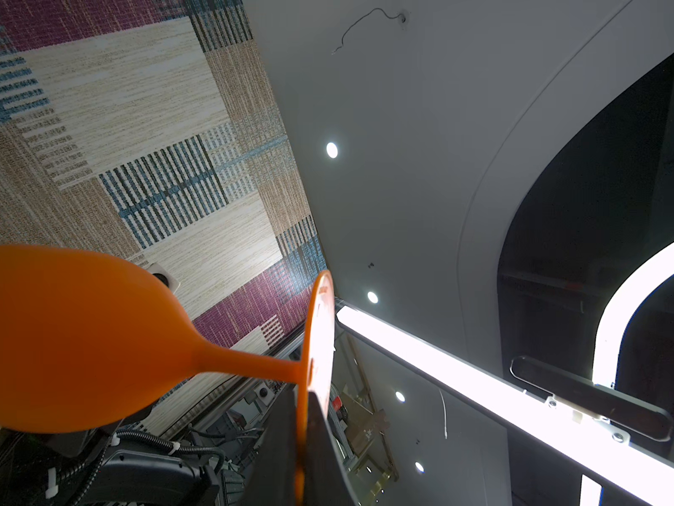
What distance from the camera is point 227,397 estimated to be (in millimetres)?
751

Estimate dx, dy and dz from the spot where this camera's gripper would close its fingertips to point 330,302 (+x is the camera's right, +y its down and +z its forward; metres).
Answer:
(0.010, -0.027, 0.041)

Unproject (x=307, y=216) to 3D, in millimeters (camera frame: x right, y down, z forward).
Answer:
(-94, -103, 831)

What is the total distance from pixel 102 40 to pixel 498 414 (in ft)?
3.166

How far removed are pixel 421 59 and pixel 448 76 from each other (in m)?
0.168

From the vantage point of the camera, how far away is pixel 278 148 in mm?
722

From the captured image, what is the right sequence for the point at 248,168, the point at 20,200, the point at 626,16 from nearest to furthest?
the point at 20,200 < the point at 248,168 < the point at 626,16

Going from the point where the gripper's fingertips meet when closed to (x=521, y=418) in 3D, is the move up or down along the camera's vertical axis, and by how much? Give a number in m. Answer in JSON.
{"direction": "down", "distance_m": 0.219}

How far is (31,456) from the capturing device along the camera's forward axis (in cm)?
21.7

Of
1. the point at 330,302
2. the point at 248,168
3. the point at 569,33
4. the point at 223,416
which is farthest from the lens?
the point at 569,33

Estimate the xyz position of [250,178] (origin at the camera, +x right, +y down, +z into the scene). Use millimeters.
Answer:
(-224, -177, 687)

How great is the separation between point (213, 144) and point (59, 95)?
27.6 cm

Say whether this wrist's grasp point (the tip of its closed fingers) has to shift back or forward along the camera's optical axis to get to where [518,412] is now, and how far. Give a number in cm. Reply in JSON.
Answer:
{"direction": "forward", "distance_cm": 46.7}

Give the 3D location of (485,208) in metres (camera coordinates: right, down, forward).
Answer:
(0.811, -0.238, 1.711)

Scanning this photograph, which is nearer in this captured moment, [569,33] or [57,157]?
[57,157]

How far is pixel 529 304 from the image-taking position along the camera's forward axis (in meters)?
2.221

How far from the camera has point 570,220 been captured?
1.753 meters

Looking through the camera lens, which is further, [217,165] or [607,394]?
[217,165]

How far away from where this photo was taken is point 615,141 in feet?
4.706

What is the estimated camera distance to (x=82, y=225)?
479 millimetres

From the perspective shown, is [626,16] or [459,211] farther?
[459,211]

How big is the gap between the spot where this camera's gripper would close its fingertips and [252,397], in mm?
817

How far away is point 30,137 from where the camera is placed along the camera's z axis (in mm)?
409

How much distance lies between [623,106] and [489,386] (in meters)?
1.321

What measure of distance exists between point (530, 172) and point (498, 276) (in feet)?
2.167

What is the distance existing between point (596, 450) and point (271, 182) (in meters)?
0.756

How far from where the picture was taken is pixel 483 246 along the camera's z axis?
185.5 cm
